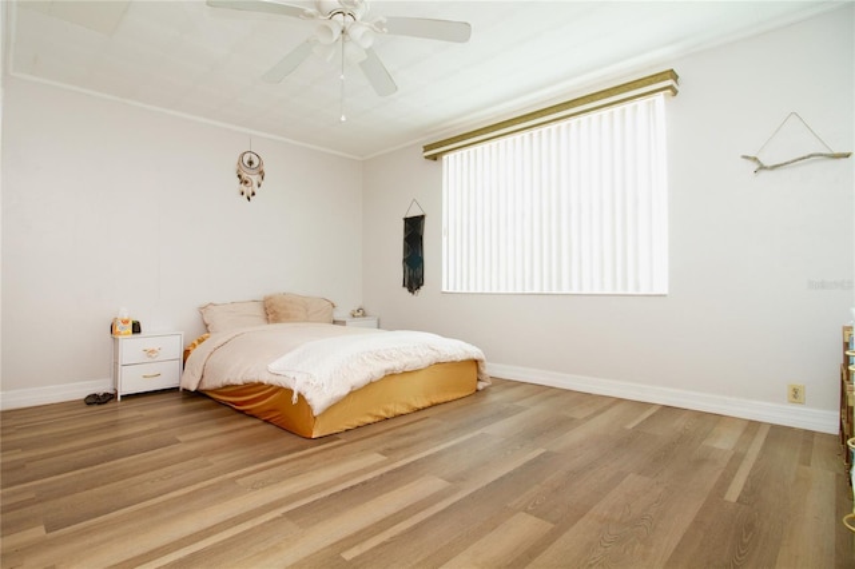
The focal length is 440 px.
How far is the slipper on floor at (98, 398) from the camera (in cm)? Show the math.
Endpoints: (83, 400), (114, 397)
Real size ≈ 24.1 cm
Size in the image = √((114 - 83)² + (400 - 397)²) = 31 px
Depth = focal length · real size / size in the image = 440 · 24.1 / 31 = 342.1 cm
